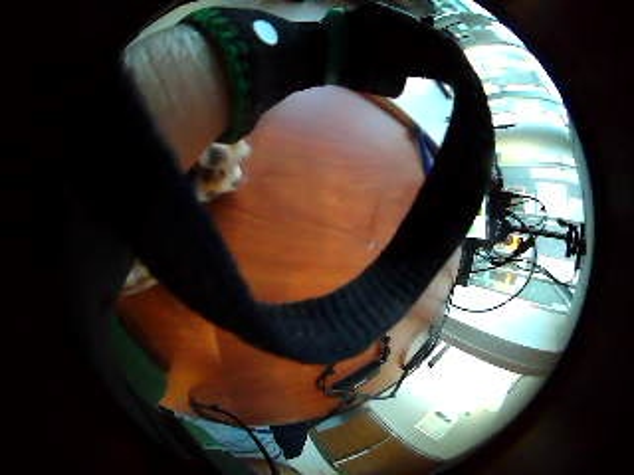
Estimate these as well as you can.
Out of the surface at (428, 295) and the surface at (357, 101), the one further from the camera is the surface at (428, 295).
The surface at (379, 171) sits 16.5 cm from the camera.
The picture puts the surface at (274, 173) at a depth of 11.5 cm.
